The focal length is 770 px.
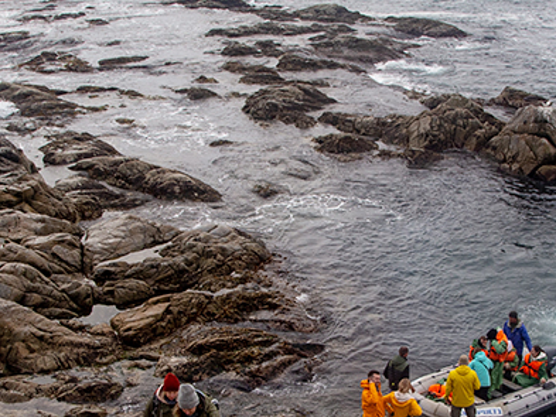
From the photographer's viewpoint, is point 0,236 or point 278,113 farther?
point 278,113

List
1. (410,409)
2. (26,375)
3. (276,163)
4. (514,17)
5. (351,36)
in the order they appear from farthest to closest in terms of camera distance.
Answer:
(514,17), (351,36), (276,163), (26,375), (410,409)

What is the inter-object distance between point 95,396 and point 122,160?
47.3 ft

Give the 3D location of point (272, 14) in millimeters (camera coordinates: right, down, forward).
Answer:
(-358, -13796, 57345)

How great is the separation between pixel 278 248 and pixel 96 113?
656 inches

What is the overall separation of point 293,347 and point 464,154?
17.5 m

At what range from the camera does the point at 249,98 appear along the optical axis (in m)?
38.3

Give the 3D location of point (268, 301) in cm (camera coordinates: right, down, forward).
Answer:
(-27, 257, 2077)

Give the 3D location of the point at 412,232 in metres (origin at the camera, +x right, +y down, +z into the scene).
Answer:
(4.65, 0.87, 26.39)

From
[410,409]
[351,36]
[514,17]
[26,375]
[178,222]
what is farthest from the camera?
[514,17]

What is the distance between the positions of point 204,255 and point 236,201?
614 cm

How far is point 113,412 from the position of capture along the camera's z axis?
16.0 meters

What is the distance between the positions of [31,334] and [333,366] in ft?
23.2

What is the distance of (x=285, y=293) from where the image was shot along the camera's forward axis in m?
21.5

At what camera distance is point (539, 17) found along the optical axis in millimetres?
58548

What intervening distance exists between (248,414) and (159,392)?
7.93 m

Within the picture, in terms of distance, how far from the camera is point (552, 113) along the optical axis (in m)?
32.2

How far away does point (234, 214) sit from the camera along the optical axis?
88.2 feet

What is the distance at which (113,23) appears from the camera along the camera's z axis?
5721 centimetres

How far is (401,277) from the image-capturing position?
76.4ft

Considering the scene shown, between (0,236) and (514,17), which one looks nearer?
(0,236)

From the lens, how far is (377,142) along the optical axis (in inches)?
1346

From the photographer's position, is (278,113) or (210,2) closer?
(278,113)
